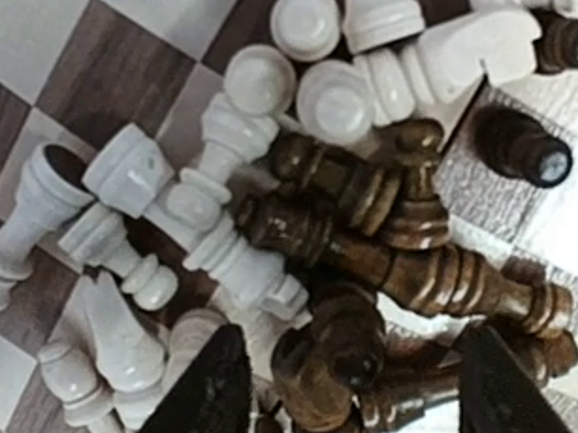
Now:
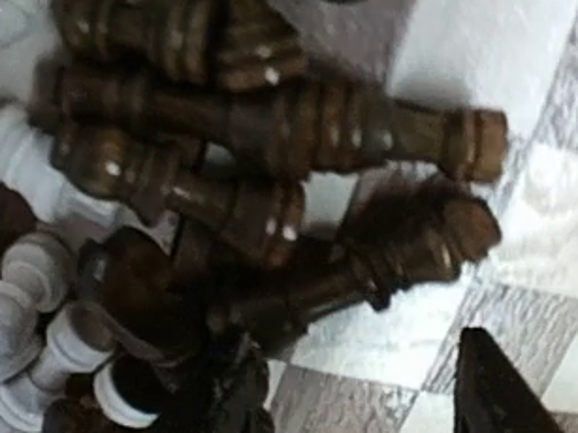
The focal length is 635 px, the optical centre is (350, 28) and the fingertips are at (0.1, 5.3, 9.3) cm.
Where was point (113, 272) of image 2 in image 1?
[309, 356]
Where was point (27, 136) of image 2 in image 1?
[239, 241]
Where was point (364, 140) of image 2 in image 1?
[481, 296]
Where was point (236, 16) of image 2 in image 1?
[411, 194]
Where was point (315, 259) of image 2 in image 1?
[434, 361]
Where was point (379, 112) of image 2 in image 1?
[494, 279]
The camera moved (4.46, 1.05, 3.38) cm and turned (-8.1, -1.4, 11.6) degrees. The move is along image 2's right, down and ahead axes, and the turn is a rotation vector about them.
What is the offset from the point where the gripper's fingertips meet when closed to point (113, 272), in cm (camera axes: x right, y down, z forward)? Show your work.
Match in image 1: (309, 356)
Lens distortion: too large to triangulate
Estimated depth ≈ 9.2 cm
Right of the camera ≈ -3.8 cm
Down from the camera ≈ 3.9 cm
Offset = (right, down, depth) − fingertips = (-3.8, 3.9, 9.2) − (0.1, 5.3, 9.3) = (-3.9, -1.4, -0.1) cm
If I closed now, would that point be between the fingertips? maybe
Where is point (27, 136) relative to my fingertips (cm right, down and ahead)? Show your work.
Match in image 1: (239, 241)
Lens distortion: too large to triangulate
Estimated depth ≈ 10.0 cm
Right of the camera ≈ -5.6 cm
Down from the camera ≈ 1.9 cm
Offset = (right, down, depth) − fingertips = (-5.6, 1.9, 10.0) − (0.1, 5.3, 9.3) = (-5.7, -3.4, 0.7) cm
If I closed now, would that point be between the fingertips? no
